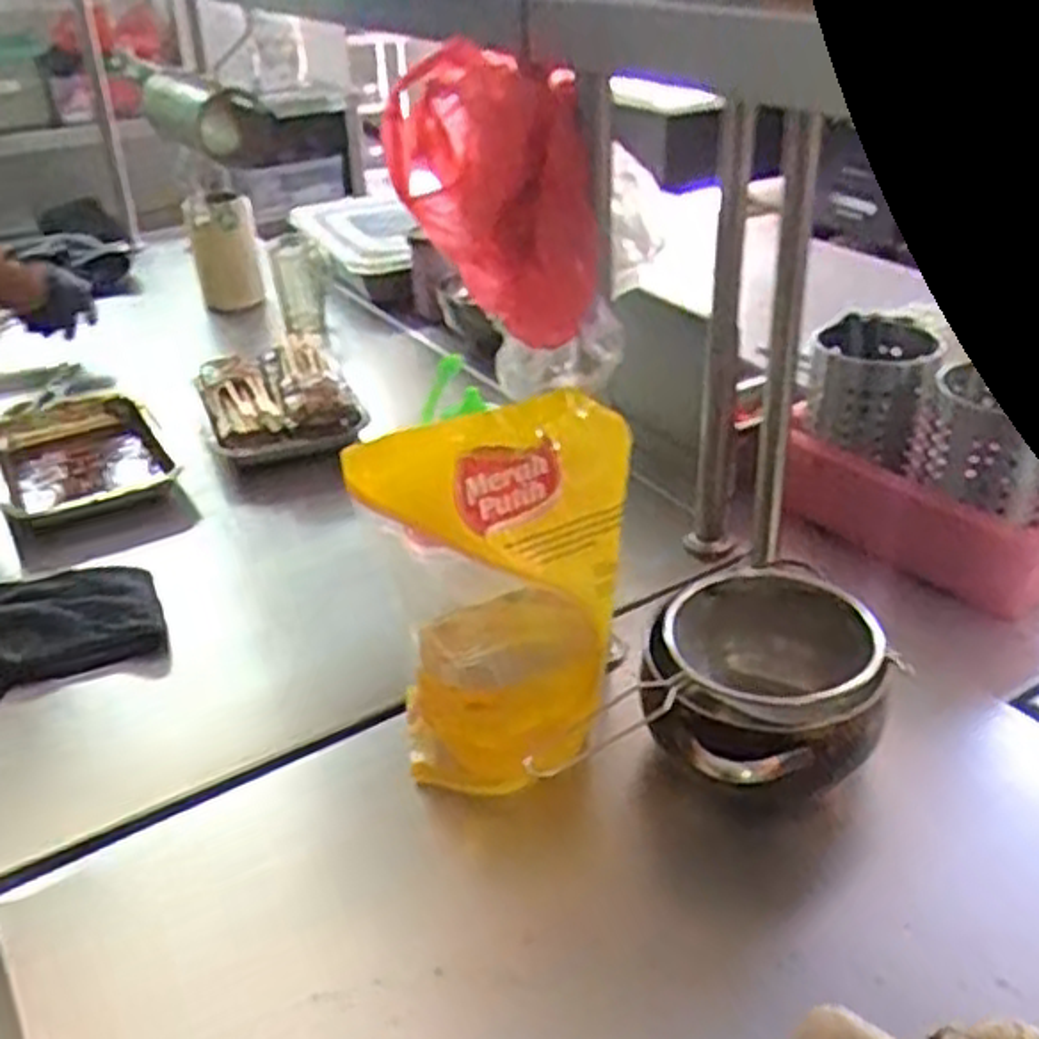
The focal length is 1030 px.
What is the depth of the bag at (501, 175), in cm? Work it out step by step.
Edge pixels: (464, 40), (519, 342)
Actual span: about 20.3 cm
Span in pixels = sqrt((519 - 464)^2 + (342 - 40)^2) = 307 px
Depth = focal length * actual span / span in pixels = 1030 * 20.3 / 307 = 68.1 cm
